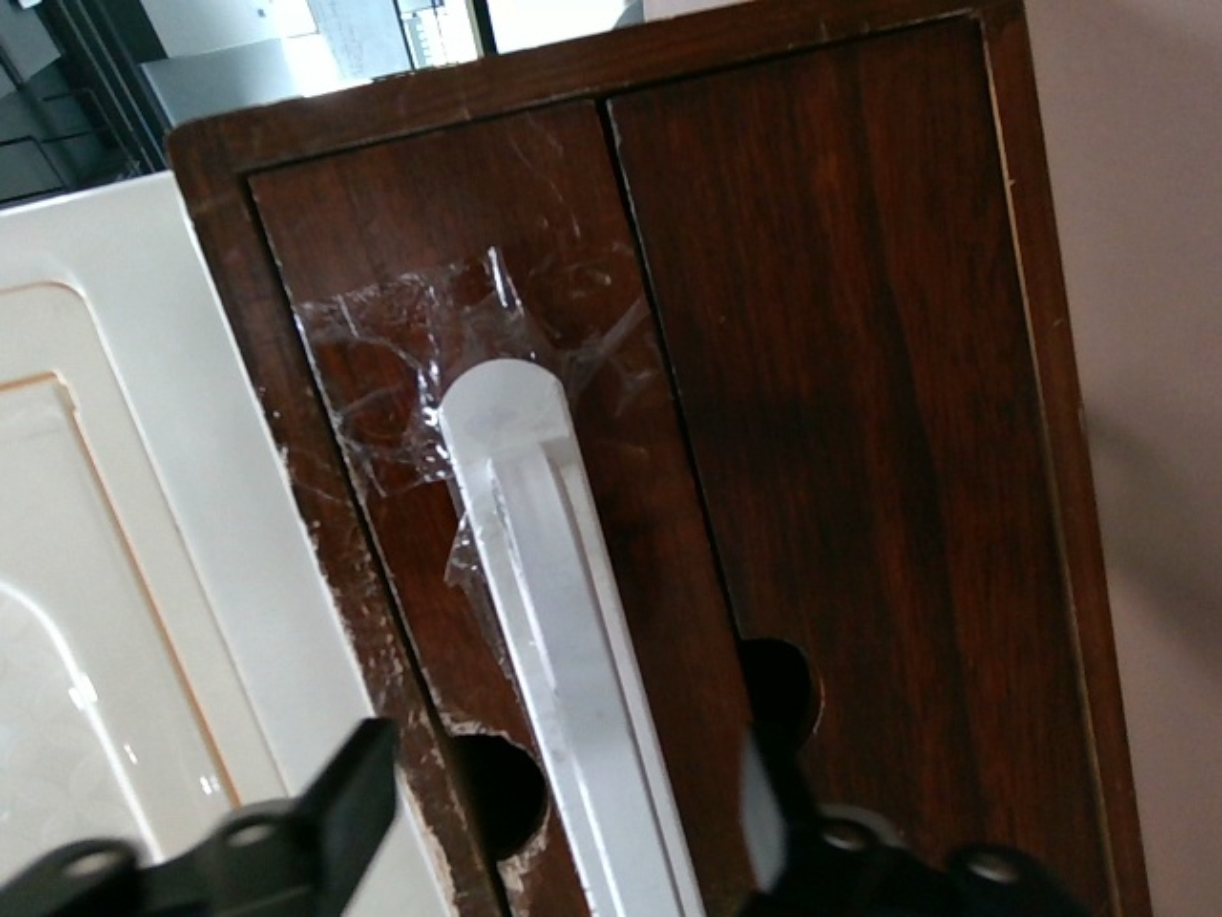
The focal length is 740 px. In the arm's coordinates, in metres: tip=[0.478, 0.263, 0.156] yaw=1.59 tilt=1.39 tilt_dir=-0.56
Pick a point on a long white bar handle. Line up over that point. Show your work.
Long white bar handle: pixel (545, 575)
Spot straight below the gripper: (1200, 475)
Error right in the picture ~ -0.029 m
Error up in the picture ~ 0.004 m
Picture right, in the arm's axes = (cos(yaw), sin(yaw)) = (cos(1.59), sin(1.59)) = (-0.019, 1.000)
Picture up, in the arm's axes = (-sin(yaw), cos(yaw)) = (-1.000, -0.019)
Move = error right * picture right + error up * picture up = -0.029 * (-0.019, 1.000) + 0.004 * (-1.000, -0.019) = (-0.003, -0.029) m
New position = tip + move = (0.478, 0.263) + (-0.003, -0.029) = (0.475, 0.234) m
Distance to move = sqrt((-0.003)**2 + (-0.029)**2) = 0.029 m
Lined up already (within 0.02 m)? 0.029 >= 0.02, so no
